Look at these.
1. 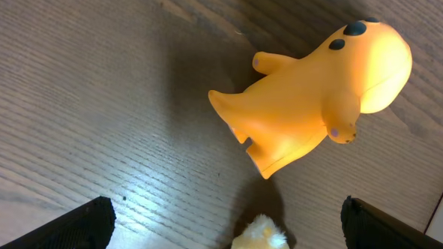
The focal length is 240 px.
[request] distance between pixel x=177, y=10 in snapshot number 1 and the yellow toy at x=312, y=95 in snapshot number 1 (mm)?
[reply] About 126 mm.
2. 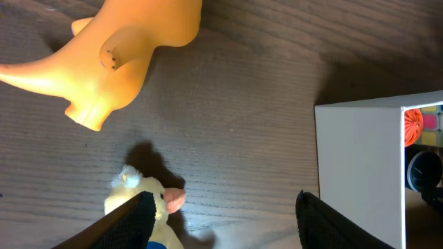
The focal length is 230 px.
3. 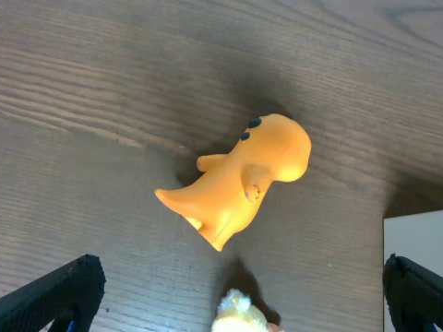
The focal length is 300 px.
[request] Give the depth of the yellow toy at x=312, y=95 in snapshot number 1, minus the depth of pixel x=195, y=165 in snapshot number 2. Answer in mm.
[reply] -78 mm.
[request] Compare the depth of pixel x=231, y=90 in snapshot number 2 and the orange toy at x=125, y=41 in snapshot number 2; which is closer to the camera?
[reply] The orange toy at x=125, y=41 in snapshot number 2.
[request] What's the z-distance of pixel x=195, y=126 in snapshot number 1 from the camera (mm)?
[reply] About 205 mm.
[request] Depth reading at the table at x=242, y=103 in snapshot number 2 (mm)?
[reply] About 236 mm.
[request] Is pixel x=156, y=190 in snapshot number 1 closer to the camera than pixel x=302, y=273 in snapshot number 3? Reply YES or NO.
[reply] YES.
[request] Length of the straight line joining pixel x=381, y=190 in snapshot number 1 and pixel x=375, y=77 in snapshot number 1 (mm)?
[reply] About 132 mm.
